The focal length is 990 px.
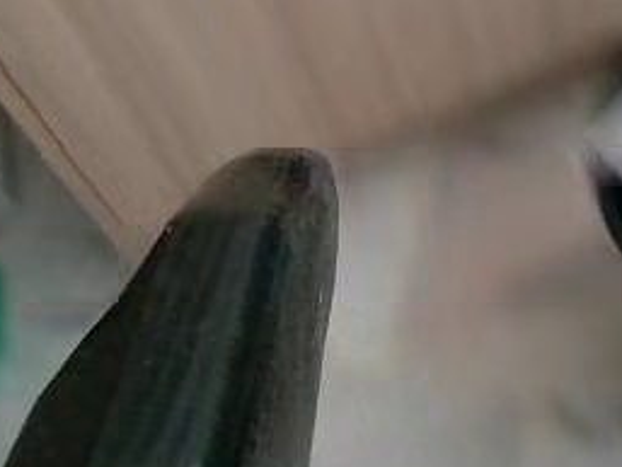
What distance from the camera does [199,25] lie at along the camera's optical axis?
80.5 cm

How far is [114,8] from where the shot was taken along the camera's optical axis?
2.536 feet

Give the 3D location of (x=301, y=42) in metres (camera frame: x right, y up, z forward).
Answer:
(-0.008, 0.165, 0.844)

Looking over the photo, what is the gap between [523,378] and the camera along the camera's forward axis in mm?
886

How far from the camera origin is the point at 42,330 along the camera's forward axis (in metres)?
1.084

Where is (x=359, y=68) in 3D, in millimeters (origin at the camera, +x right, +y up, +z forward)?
(44, 149, 886)

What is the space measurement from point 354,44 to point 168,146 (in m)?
0.188

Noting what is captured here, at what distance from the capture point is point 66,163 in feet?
2.889

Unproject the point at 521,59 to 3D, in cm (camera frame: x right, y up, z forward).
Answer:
(20.4, 16.9, 93.3)

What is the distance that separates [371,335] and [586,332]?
0.201 m

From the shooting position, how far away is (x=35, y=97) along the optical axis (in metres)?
0.821

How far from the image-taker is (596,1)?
0.905 m

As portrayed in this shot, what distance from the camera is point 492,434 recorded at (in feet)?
2.861

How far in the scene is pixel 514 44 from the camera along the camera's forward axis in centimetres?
91.7
